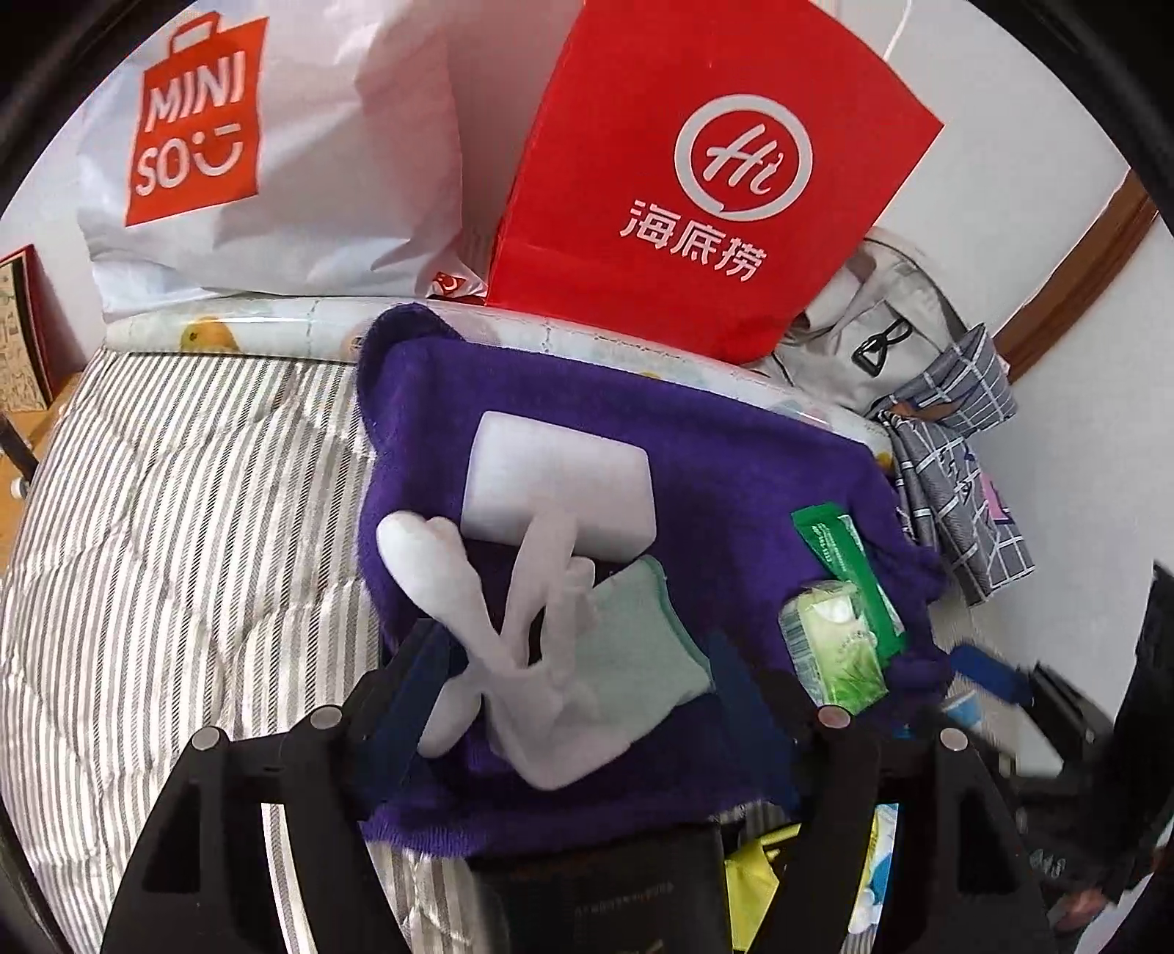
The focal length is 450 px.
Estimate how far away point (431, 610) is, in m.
0.126
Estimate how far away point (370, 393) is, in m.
0.182
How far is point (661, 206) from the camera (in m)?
0.214
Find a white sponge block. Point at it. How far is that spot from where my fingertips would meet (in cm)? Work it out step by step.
Where the fingertips would meet: pixel (579, 627), depth ≈ 13.1 cm
White sponge block: pixel (527, 468), depth ≈ 18.0 cm
Forward = object depth − fingertip depth = 18.0 − 13.1 = 4.9 cm
Right of the fingertips ≈ -2.1 cm
Down from the fingertips ≈ -5.1 cm
Distance = √(forward² + right² + down²) = √(4.9² + (-2.1)² + (-5.1)²) = 7.4 cm
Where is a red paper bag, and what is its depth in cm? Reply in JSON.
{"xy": [711, 157], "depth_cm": 18.3}
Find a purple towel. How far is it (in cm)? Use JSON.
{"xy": [731, 468], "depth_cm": 27.0}
